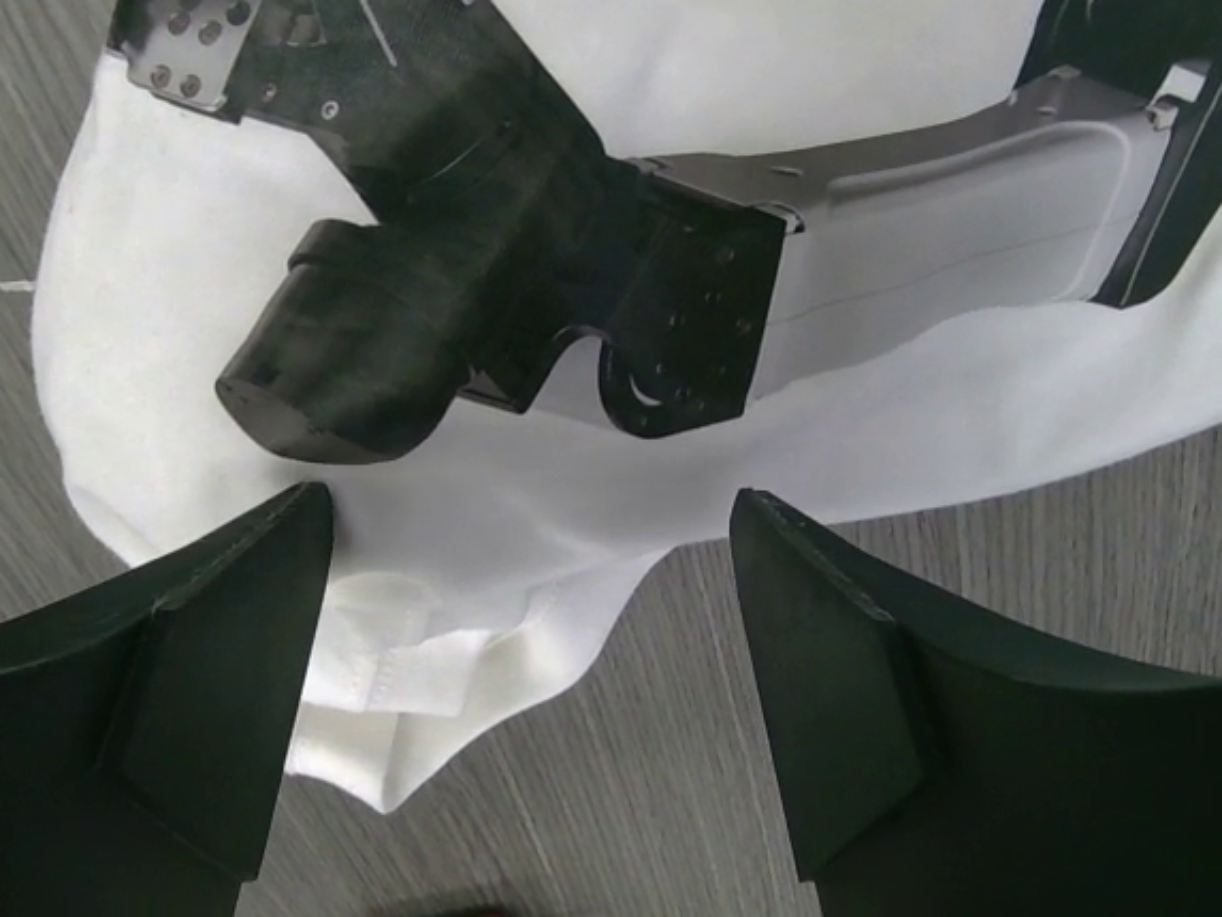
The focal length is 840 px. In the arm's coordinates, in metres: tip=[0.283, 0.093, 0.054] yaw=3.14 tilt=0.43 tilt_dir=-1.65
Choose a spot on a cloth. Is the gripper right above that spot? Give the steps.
Cloth: pixel (732, 22)
Going straight down, the gripper lands at: (526, 493)
Offset right in the image ≈ 0.031 m
Offset up in the image ≈ 0.079 m
Image right, in the arm's axes = (cos(yaw), sin(yaw)) = (cos(3.14), sin(3.14)) = (-1.000, 0.002)
Image up, in the arm's axes = (-sin(yaw), cos(yaw)) = (-0.002, -1.000)
Move = offset right × image right + offset up × image up = 0.031 × (-1.000, 0.002) + 0.079 × (-0.002, -1.000) = (-0.031, -0.079) m
Target = tip + move = (0.283, 0.093) + (-0.031, -0.079) = (0.252, 0.014) m
Distance to move = √((-0.031)² + (-0.079)²) = 0.085 m
Lined up (within 0.02 m)? 0.085 ≥ 0.02, so no
